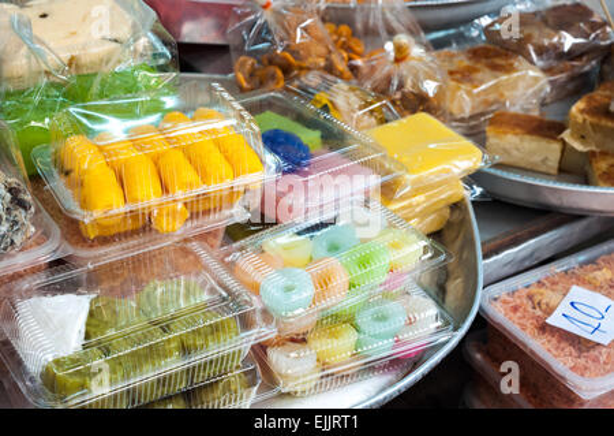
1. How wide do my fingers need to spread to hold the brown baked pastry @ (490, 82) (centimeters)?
9.8
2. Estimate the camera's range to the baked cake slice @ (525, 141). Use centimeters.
88.9
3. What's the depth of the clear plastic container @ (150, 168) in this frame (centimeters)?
64.8
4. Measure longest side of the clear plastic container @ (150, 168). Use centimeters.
15.5
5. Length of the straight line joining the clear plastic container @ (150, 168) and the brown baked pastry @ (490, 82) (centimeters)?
42.9
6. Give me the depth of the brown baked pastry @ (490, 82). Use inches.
37.5
